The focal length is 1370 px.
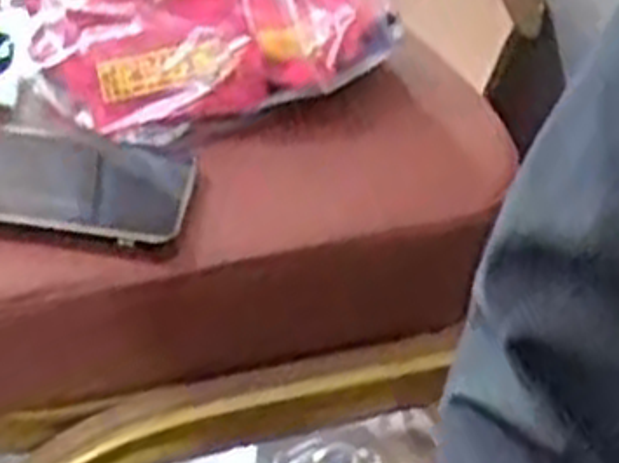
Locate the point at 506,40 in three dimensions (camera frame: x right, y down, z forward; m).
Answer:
(0.168, -0.163, 1.170)

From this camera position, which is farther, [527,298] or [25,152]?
[25,152]

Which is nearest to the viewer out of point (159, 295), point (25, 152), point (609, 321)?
point (609, 321)

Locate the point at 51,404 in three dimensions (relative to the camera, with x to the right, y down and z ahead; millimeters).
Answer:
(-112, 76, 593)

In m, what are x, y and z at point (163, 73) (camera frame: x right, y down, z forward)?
(-0.073, -0.079, 0.675)

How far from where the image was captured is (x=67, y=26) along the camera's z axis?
2.284ft

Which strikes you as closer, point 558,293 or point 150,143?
point 558,293

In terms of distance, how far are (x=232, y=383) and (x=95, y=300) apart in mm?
83

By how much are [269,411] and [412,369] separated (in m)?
0.072

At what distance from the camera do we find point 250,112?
2.225 feet

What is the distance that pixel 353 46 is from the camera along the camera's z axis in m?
0.700

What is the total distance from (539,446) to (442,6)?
773mm

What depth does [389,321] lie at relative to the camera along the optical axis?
2.157ft

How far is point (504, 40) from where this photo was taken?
1.169 metres

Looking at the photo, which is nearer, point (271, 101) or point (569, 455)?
point (569, 455)

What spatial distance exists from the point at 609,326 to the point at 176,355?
281mm

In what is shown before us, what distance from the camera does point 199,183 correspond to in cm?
64.7

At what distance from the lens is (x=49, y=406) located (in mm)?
594

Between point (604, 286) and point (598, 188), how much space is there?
0.025 m

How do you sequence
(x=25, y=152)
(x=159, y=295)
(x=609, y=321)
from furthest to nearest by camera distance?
(x=25, y=152) → (x=159, y=295) → (x=609, y=321)

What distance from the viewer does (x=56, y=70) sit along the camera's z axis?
0.698 metres

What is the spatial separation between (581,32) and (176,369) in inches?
28.47

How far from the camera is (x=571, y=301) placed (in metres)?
0.364
